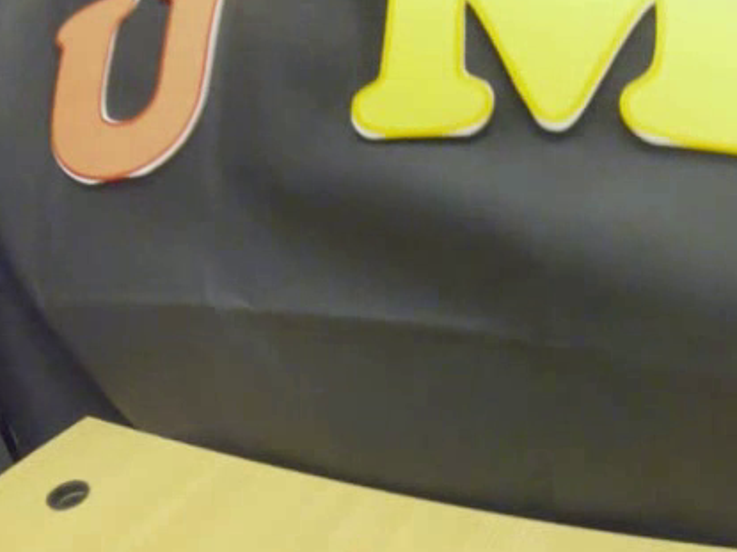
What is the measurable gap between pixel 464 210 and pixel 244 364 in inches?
11.06

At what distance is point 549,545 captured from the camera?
406 millimetres

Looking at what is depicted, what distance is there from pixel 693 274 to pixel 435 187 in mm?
202

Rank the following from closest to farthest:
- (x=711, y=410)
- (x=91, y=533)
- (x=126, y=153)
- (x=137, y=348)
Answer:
(x=711, y=410) → (x=91, y=533) → (x=126, y=153) → (x=137, y=348)

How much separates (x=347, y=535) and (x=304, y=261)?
0.899 ft

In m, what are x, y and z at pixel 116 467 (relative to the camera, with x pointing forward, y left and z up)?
(0.602, 0.315, -0.231)

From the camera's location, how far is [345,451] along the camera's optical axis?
0.532 meters

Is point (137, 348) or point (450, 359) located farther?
point (137, 348)

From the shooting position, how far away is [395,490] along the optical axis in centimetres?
52.0

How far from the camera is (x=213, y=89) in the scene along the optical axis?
50.7 cm

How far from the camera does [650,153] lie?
0.352m

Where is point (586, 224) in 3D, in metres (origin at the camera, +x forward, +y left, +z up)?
(0.381, -0.150, 0.046)

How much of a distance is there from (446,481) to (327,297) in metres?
0.221

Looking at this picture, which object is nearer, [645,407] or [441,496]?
[645,407]

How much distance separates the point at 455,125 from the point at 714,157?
7.36 inches

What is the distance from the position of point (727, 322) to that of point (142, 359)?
1.938 feet

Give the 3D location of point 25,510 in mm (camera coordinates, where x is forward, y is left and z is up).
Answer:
(523, 420, -259)

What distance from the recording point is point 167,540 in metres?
0.459

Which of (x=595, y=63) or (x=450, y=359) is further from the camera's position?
(x=450, y=359)

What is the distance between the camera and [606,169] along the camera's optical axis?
0.369 meters

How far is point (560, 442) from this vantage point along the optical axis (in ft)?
1.395

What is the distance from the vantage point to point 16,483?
0.583 meters

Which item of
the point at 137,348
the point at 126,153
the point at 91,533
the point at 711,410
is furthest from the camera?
the point at 137,348
